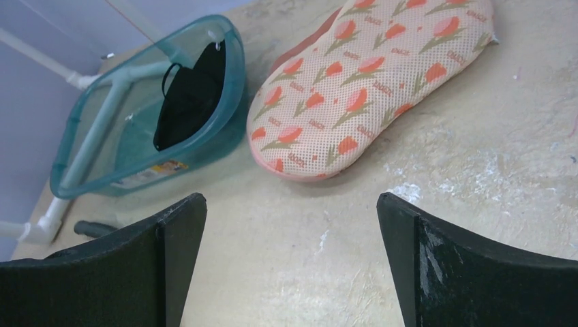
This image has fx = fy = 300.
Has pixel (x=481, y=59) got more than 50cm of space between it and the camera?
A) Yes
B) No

B

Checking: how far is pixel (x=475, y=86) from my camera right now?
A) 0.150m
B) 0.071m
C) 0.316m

C

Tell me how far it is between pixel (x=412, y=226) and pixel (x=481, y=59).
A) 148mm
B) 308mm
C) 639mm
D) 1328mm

B

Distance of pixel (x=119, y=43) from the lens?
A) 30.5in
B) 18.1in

A

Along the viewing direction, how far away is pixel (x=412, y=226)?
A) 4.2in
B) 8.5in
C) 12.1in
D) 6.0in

A

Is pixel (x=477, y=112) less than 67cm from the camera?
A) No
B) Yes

B

